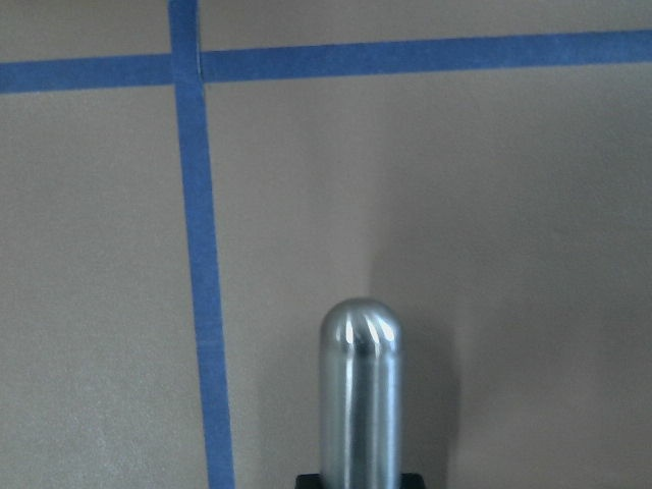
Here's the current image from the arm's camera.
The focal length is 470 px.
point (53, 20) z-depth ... 15.4 centimetres.
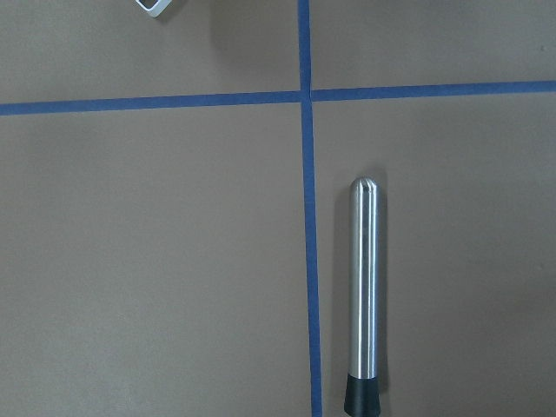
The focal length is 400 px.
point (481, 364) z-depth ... 37.2 centimetres.
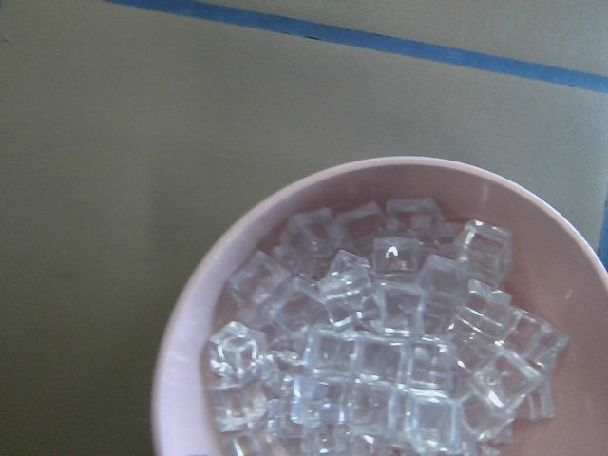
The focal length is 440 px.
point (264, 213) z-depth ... 17.5 centimetres.
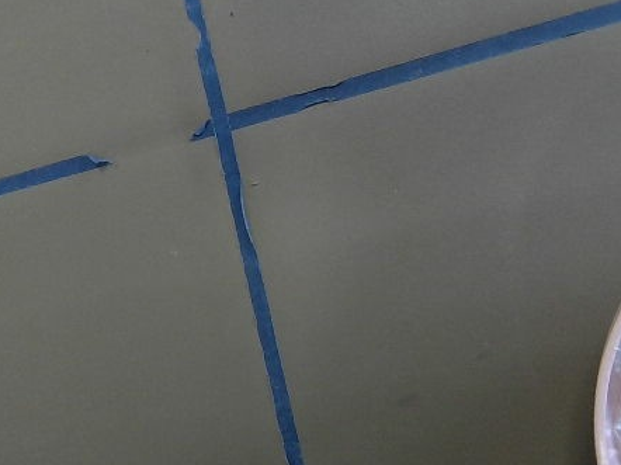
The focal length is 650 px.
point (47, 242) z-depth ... 40.4 centimetres.
